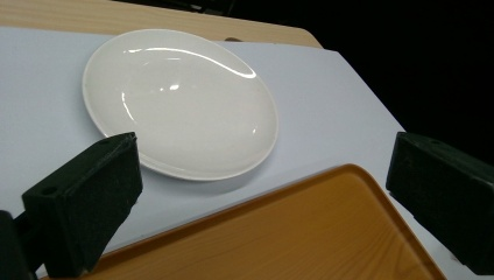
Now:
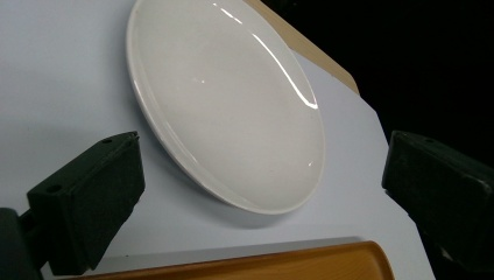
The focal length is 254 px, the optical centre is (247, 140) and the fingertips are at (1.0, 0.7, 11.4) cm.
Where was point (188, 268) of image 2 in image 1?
[181, 228]
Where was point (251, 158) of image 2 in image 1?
[213, 142]
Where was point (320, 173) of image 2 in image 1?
[275, 128]
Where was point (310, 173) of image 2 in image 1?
[266, 132]
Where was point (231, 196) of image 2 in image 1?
[204, 175]
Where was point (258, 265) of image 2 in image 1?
[239, 212]
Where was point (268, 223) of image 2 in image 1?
[244, 183]
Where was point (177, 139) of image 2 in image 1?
[146, 155]
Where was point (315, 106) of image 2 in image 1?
[253, 75]
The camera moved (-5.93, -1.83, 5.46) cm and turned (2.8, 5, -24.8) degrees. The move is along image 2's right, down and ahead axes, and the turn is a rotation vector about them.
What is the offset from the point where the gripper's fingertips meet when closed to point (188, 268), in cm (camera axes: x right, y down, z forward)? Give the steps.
Match in image 1: (181, 228)
Lens distortion: small
Corrected for the turn = (181, 228) rotated by (-2.8, -5, 24.8) degrees = (121, 202)
Shift in x = 121 − 188 = -67 px
Pixels from centre = 121 − 247 = -126 px
Depth = (focal length × move right − pixels from centre × move ahead) ÷ shift = (254 × (-5.93) − (-126) × 5.46) ÷ (-67) = (-1506.22 − (-687.96)) ÷ (-67) = -818.26 ÷ (-67) = 12.2 cm
Right of the camera = (x − centre x) × depth ÷ focal length = (188 − 247) × 12.2 ÷ 254 = -2.8 cm
Down from the camera = (y − centre y) × depth ÷ focal length = (268 − 140) × 12.2 ÷ 254 = 6.1 cm
From the fingertips = (right, down, depth) − fingertips = (-2.8, 6.1, 12.2) − (1.0, 0.7, 11.4) = (-3.8, 5.4, 0.8) cm
If I closed now, would that point be between the fingertips? no
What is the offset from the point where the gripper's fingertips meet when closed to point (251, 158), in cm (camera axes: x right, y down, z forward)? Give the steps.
Match in image 1: (213, 142)
Lens distortion: small
Corrected for the turn = (213, 142) rotated by (-2.8, -5, 24.8) degrees = (190, 135)
Shift in x = 190 − 251 = -61 px
Pixels from centre = 190 − 247 = -57 px
Depth = (focal length × move right − pixels from centre × move ahead) ÷ shift = (254 × (-5.93) − (-57) × 5.46) ÷ (-61) = (-1506.22 − (-311.22)) ÷ (-61) = -1195 ÷ (-61) = 19.6 cm
Right of the camera = (x − centre x) × depth ÷ focal length = (251 − 247) × 19.6 ÷ 254 = 0.3 cm
Down from the camera = (y − centre y) × depth ÷ focal length = (158 − 140) × 19.6 ÷ 254 = 1.4 cm
From the fingertips = (right, down, depth) − fingertips = (0.3, 1.4, 19.6) − (1.0, 0.7, 11.4) = (-0.7, 0.7, 8.2) cm
If I closed now, would that point be between the fingertips? no
